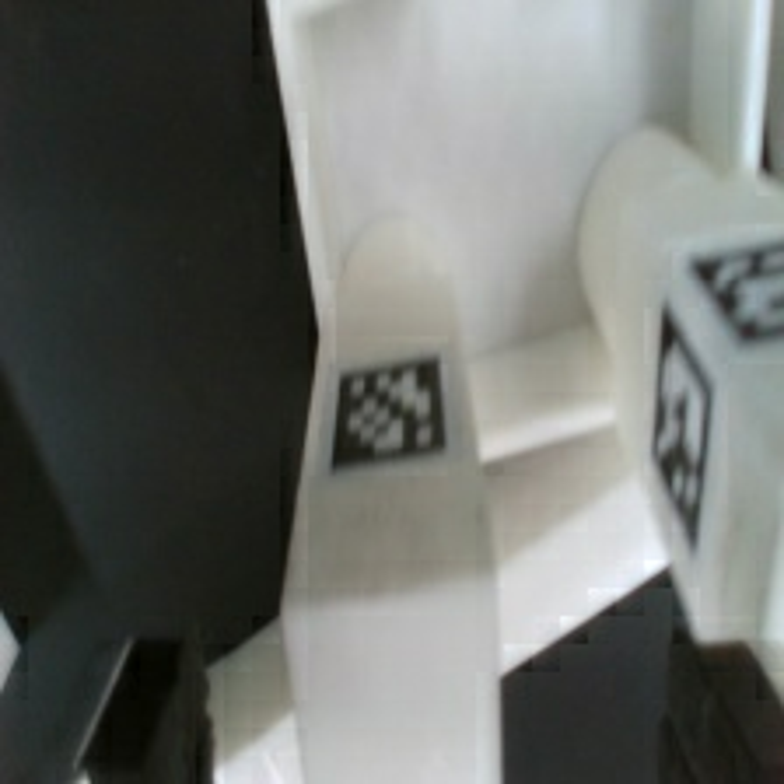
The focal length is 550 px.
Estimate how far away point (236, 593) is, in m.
0.19
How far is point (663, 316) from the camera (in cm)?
11.1
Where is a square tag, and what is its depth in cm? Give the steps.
Location: (390, 411)
Opposite edges: (338, 420), (442, 405)
Size in the image = √((442 − 338)² + (420 − 405)²) = 105 px
Physical size ≈ 1.9 cm
Depth = focal length × physical size ÷ size in the image = 550 × 1.9 ÷ 105 = 10.0 cm
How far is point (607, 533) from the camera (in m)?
0.15
